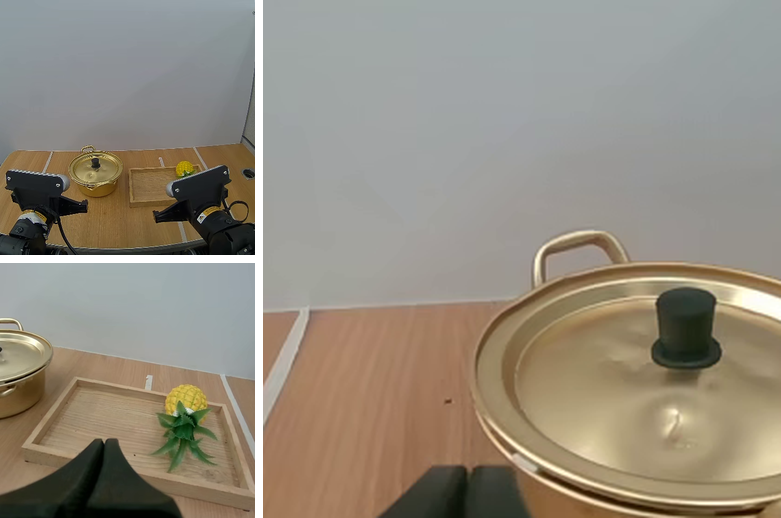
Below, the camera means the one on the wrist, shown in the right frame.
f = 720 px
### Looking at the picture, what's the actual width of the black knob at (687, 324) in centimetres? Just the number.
2.0

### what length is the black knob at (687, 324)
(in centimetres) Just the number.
3.2

